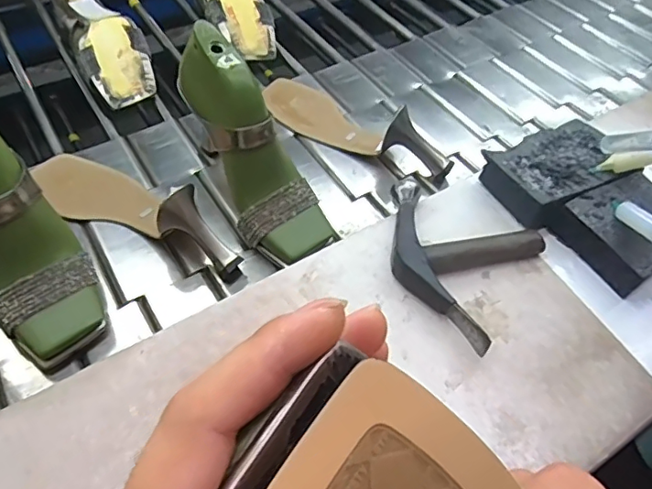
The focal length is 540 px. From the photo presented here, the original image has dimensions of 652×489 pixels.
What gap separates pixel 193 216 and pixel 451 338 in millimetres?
250

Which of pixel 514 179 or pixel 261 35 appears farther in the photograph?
pixel 261 35

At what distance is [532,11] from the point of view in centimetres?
87.9

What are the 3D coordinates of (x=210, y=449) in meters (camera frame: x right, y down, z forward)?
(-0.027, 0.048, 0.129)

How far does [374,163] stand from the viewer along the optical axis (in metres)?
0.623

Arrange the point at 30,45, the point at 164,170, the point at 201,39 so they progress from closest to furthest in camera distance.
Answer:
the point at 201,39 < the point at 164,170 < the point at 30,45

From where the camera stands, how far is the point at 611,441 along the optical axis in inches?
14.87

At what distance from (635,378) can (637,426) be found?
0.121ft

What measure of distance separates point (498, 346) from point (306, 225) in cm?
21.1

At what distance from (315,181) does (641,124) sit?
36.3 centimetres

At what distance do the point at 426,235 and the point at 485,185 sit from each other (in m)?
0.086

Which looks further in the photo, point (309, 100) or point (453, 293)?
point (309, 100)

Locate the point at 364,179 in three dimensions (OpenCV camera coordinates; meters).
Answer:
(0.043, -0.073, 0.607)

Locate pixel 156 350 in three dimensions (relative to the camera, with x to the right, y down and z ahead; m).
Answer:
(-0.126, 0.078, 0.402)

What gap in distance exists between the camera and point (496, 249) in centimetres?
45.9

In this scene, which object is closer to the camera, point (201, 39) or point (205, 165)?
point (201, 39)

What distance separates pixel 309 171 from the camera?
0.606 metres

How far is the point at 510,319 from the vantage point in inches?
17.10

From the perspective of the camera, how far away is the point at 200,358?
0.398 metres

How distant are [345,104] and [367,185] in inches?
5.78

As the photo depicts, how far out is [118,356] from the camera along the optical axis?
39.9 cm

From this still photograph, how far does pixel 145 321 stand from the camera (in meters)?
0.481

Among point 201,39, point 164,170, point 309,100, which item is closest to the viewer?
point 201,39
